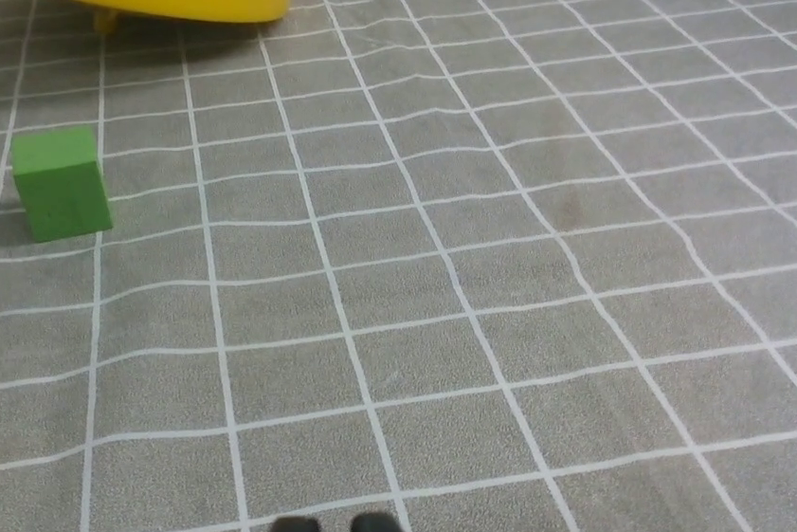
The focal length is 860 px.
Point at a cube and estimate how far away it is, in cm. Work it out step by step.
Location: (57, 176)
Edges: (49, 131), (70, 236)
Size in pixels = √((70 − 49)² + (236 − 131)²) = 107 px
Real size ≈ 4.8 cm
Depth = focal length × real size / size in pixels = 860 × 4.8 / 107 = 38.6 cm
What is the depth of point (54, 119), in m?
0.478
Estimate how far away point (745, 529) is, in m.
0.254
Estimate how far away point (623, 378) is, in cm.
30.2
